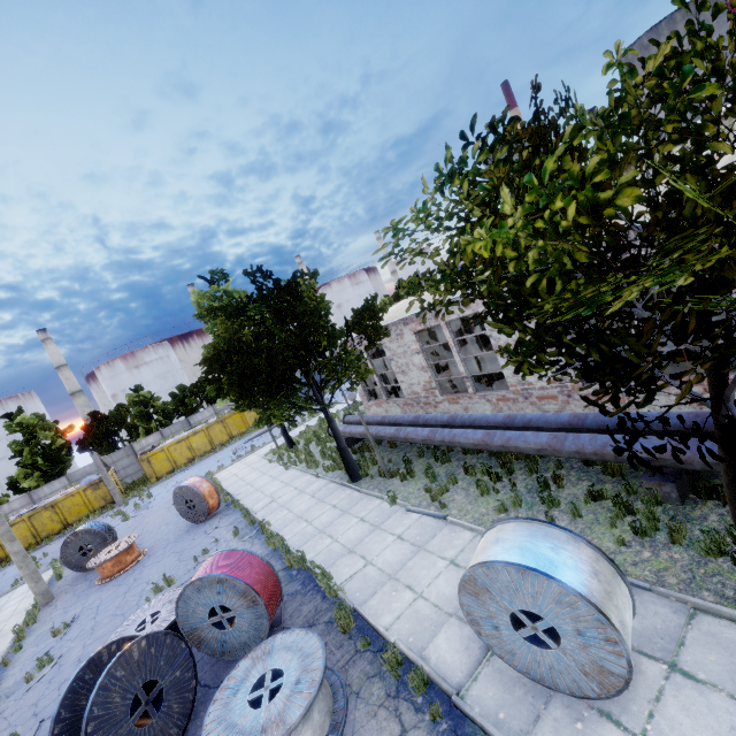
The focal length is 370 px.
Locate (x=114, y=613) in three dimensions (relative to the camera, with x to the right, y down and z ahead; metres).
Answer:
(-8.63, 8.36, 12.53)

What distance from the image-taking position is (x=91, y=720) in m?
5.73

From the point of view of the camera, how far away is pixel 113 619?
480 inches

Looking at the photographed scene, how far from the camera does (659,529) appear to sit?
6.61 m

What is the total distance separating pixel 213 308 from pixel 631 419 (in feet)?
73.5

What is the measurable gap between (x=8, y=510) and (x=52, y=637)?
1175 inches

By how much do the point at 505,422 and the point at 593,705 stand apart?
6890mm

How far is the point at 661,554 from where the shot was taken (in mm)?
6180

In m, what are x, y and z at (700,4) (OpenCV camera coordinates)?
(2.82, -3.08, 3.12)

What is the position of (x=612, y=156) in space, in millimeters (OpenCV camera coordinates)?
(2248, -1941, 3385)

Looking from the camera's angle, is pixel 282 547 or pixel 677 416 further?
pixel 282 547

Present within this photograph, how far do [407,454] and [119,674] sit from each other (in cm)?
1046

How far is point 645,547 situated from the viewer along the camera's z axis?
21.1ft

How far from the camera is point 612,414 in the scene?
127 inches

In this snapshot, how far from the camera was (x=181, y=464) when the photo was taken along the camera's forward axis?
34188mm

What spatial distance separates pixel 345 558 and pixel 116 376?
69.4 meters

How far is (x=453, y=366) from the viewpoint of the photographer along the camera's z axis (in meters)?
25.9

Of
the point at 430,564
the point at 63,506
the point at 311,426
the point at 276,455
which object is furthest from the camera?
the point at 63,506

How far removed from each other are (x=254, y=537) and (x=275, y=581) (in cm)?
563

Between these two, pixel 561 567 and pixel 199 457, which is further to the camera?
pixel 199 457

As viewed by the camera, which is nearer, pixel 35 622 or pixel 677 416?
pixel 677 416

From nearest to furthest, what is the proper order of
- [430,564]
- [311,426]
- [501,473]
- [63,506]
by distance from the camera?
1. [430,564]
2. [501,473]
3. [311,426]
4. [63,506]

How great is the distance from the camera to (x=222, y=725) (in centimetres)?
562
